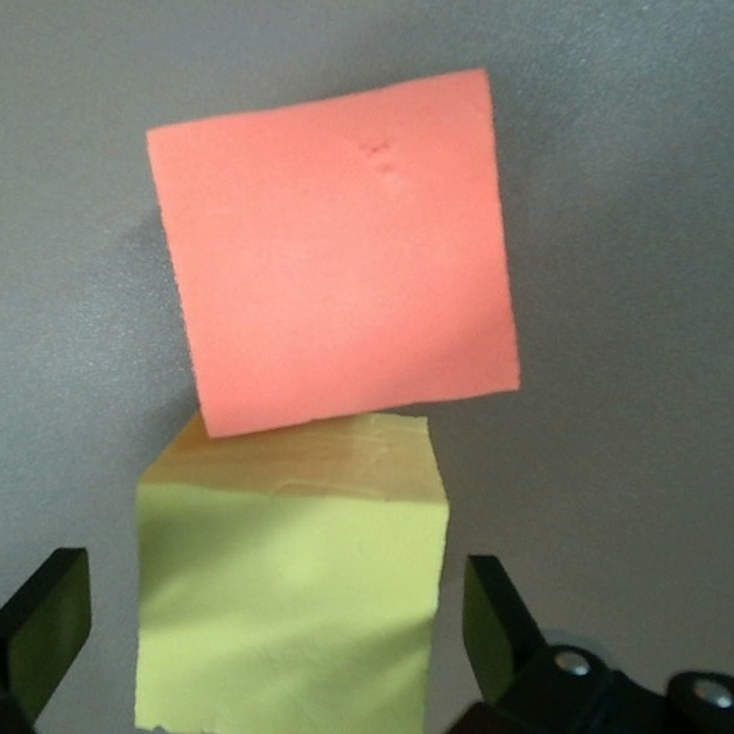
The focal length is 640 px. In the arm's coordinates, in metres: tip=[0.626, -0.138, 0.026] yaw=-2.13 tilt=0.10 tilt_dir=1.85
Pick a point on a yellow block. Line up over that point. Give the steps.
Yellow block: pixel (292, 543)
Going straight down, the gripper lands at: (277, 587)
Error right in the image ≈ 0.008 m
Error up in the image ≈ 0.027 m
Image right, in the arm's axes = (cos(yaw), sin(yaw)) = (cos(-2.13), sin(-2.13)) = (-0.531, -0.848)
Image up, in the arm's axes = (-sin(yaw), cos(yaw)) = (0.848, -0.531)
Move = error right × image right + error up × image up = 0.008 × (-0.531, -0.848) + 0.027 × (0.848, -0.531) = (0.019, -0.021) m
New position = tip + move = (0.626, -0.138) + (0.019, -0.021) = (0.645, -0.159) m
Length of the move = √(0.019² + (-0.021)²) = 0.028 m
Already lined up (within 0.02 m)? 0.028 ≥ 0.02, so no
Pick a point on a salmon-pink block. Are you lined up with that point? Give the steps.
Salmon-pink block: pixel (333, 224)
Going straight down, the gripper lands at: (277, 587)
Error right in the image ≈ 0.017 m
Error up in the image ≈ 0.091 m
Image right, in the arm's axes = (cos(yaw), sin(yaw)) = (cos(-2.13), sin(-2.13)) = (-0.531, -0.848)
Image up, in the arm's axes = (-sin(yaw), cos(yaw)) = (0.848, -0.531)
Move = error right × image right + error up × image up = 0.017 × (-0.531, -0.848) + 0.091 × (0.848, -0.531) = (0.068, -0.063) m
New position = tip + move = (0.626, -0.138) + (0.068, -0.063) = (0.694, -0.201) m
Length of the move = √(0.068² + (-0.063)²) = 0.093 m
Lined up (within 0.02 m)? 0.093 ≥ 0.02, so no
